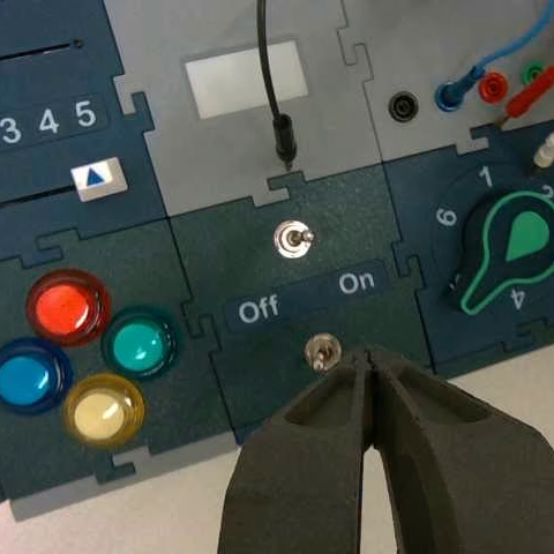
Do you know how wide the top metal toggle switch located at (293, 240) is? Report lengths in mm. Return JSON.
Answer: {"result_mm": 18}
Not the pixel distance, the real one: how far is the top metal toggle switch located at (293, 240) from the green-topped black pointer knob located at (519, 249)? Report lengths in mm. Return JSON.
Answer: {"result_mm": 103}
Depth of the top metal toggle switch located at (293, 240) from the viewer? Report lengths in mm. Return JSON.
Answer: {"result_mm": 228}
